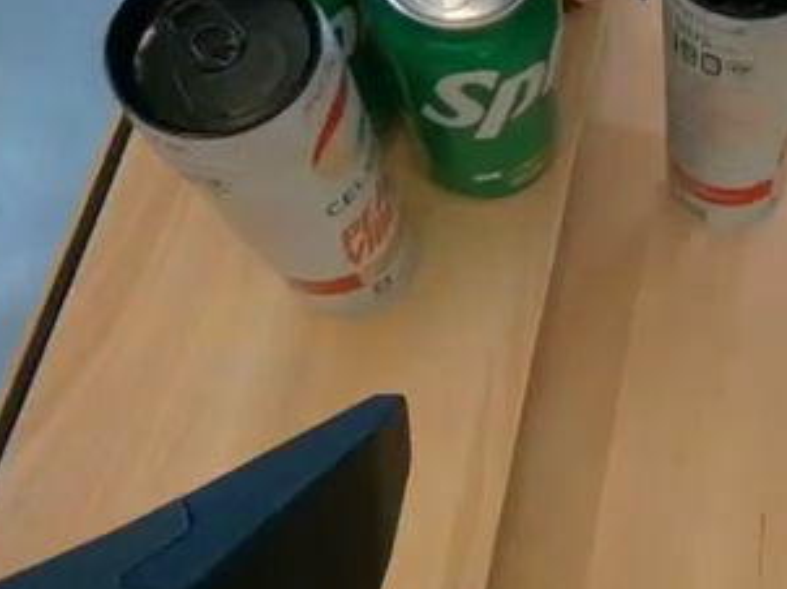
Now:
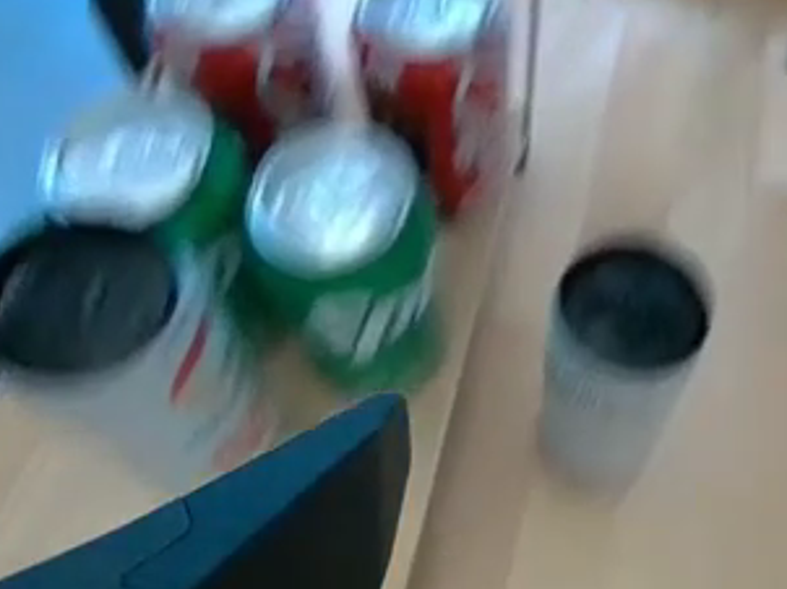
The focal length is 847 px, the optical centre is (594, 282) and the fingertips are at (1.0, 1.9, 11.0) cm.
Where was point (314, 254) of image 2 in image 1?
[442, 21]
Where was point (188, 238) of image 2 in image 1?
out of view
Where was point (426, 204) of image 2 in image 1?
out of view
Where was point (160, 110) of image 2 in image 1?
out of view
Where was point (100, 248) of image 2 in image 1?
out of view
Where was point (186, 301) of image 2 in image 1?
[329, 52]
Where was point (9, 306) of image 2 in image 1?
[146, 58]
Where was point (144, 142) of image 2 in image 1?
out of view
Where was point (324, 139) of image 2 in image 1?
out of view
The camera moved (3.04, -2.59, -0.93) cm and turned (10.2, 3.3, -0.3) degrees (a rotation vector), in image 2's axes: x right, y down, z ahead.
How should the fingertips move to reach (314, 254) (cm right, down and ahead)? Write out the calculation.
In image 1: (442, 21)
Lens distortion: small
With the camera's turn undone = (442, 21) rotated by (-10.2, -3.3, 0.3) degrees = (399, 176)
Disparity in x = 399 - 314 = 85 px
Pixels from centre = 399 - 594 = -195 px
Depth = (focal length × move right - pixels from centre × move ahead) / disparity = (847 × 3.04 - (-195) × (-0.93)) / 85 = (2574.88 - 181.35) / 85 = 2393.53 / 85 = 28.2 cm
Right of the camera = (x - centre x) × depth / focal length = (314 - 594) × 28.2 / 847 = -9.3 cm
Down from the camera = (y - centre y) × depth / focal length = (254 - 282) × 28.2 / 847 = -0.9 cm
From the fingertips = (right, down, depth) - fingertips = (-9.3, -0.9, 28.2) - (1.0, 1.9, 11.0) = (-10.3, -2.8, 17.2) cm
Is that point where the fingertips would close? no
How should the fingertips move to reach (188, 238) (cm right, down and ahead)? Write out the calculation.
In image 1: out of view, so can't triangulate
Depth by eye ≈ 28.7 cm
Right of the camera = (x - centre x) × depth / focal length = (188 - 594) × 28.7 / 847 = -13.8 cm
Down from the camera = (y - centre y) × depth / focal length = (238 - 282) × 28.7 / 847 = -1.5 cm
From the fingertips = (right, down, depth) - fingertips = (-13.8, -1.5, 28.7) - (1.0, 1.9, 11.0) = (-14.8, -3.4, 17.7) cm
Is that point where the fingertips would close? no
